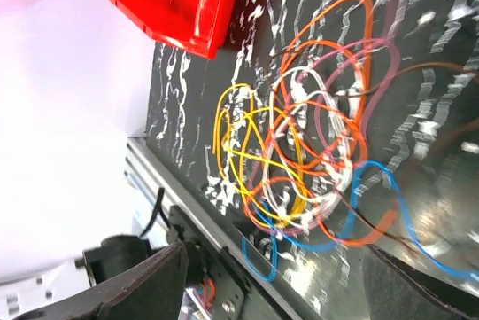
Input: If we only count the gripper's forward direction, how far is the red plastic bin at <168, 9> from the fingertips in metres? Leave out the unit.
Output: 0.411
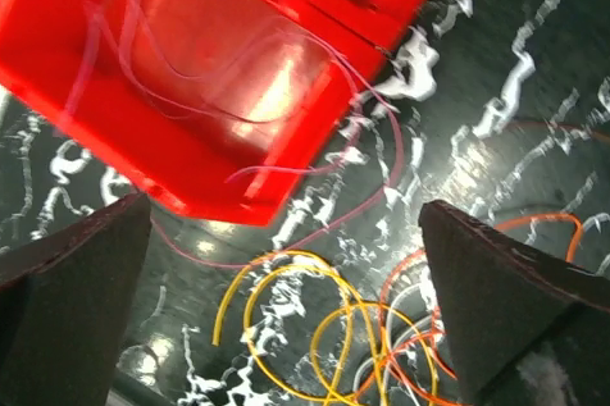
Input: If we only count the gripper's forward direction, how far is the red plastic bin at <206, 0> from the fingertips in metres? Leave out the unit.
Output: 0.183
